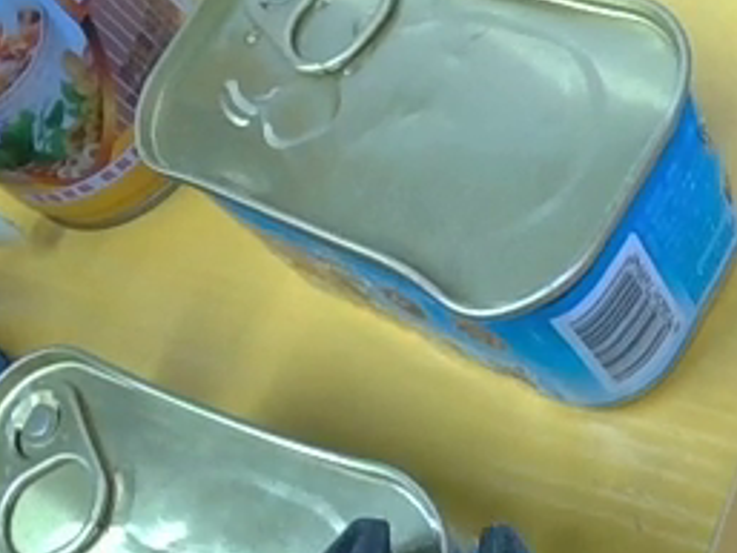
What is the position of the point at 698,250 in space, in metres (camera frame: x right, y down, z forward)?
(0.054, -0.004, 0.180)

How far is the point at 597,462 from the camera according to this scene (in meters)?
0.19

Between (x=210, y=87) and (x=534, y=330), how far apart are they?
80 mm

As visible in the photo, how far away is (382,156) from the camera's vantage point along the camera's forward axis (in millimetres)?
183

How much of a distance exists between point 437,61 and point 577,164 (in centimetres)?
3.6

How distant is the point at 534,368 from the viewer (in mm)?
181

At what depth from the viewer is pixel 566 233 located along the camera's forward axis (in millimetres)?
158

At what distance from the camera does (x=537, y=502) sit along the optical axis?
0.20 meters

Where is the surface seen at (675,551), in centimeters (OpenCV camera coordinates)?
(5.1, 4.6, 17.8)

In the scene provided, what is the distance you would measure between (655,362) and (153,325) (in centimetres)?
12.3

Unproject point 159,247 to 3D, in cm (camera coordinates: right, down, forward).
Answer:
(-4.8, -0.6, 27.1)

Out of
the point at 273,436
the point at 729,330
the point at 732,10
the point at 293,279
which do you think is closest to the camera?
the point at 273,436

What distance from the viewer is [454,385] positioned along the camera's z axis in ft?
0.70

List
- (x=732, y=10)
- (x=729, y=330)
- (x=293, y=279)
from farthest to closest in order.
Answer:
1. (x=293, y=279)
2. (x=732, y=10)
3. (x=729, y=330)

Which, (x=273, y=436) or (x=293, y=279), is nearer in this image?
(x=273, y=436)

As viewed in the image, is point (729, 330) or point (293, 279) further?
point (293, 279)

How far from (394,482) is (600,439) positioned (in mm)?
57

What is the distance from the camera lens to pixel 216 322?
0.25 metres

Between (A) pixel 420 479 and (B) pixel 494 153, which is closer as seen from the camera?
(B) pixel 494 153

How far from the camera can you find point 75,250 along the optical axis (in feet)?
0.93

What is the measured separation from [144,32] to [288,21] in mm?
60

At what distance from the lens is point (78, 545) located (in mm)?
173
